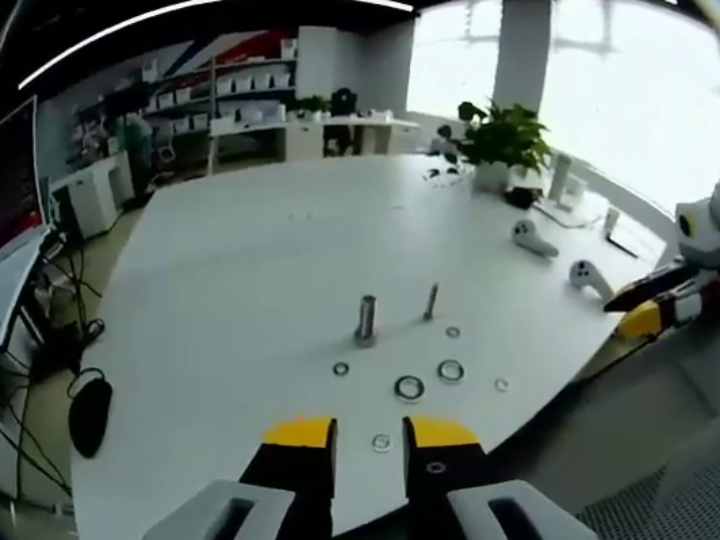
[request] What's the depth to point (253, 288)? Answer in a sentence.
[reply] That's 0.439 meters.
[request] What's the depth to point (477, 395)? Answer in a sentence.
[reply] That's 0.294 meters.
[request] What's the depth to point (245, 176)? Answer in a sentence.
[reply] That's 0.980 meters.
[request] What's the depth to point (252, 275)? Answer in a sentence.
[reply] That's 0.469 meters.
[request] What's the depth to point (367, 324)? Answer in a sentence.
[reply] That's 0.341 meters.
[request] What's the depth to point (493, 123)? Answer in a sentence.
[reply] That's 0.835 meters.
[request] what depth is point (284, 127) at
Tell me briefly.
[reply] Maybe 2.618 meters.
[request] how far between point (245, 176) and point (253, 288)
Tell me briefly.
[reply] Somewhere around 0.711 meters.
